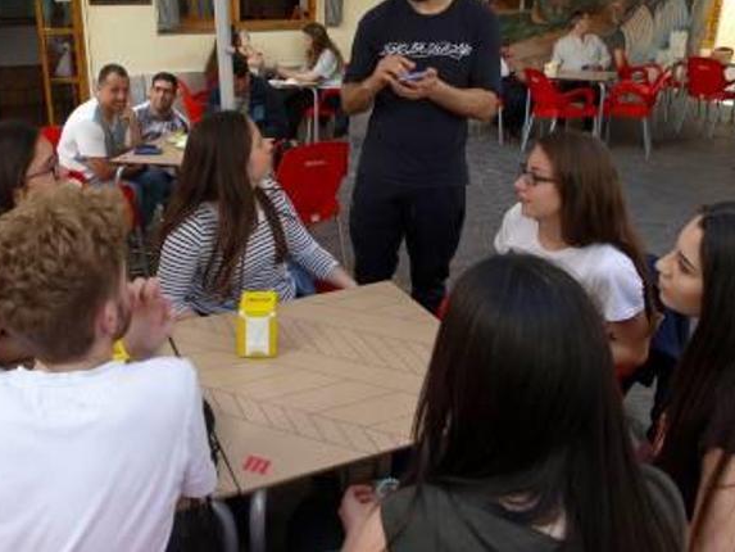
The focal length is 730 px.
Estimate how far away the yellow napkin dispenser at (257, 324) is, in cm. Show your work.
Opposite edges: (257, 290), (257, 358)
True span ≈ 17.7 cm
Span in the image = 358 - 290 = 68 px
Depth = focal length * true span / span in the image = 730 * 17.7 / 68 = 190.0 cm
